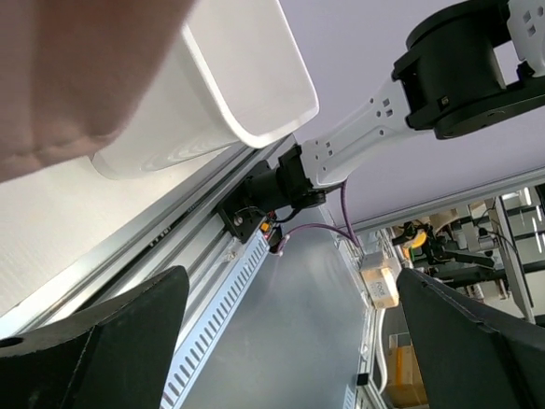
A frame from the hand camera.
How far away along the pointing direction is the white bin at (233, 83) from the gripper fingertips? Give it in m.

The white bin at (233, 83) is 0.405 m ahead.

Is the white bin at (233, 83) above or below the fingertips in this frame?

The white bin at (233, 83) appears above the fingertips in the frame.

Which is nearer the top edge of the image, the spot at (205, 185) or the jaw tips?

The spot at (205, 185) is nearer the top of the image than the jaw tips.

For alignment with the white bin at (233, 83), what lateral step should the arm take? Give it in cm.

Approximately 9.4 cm left.

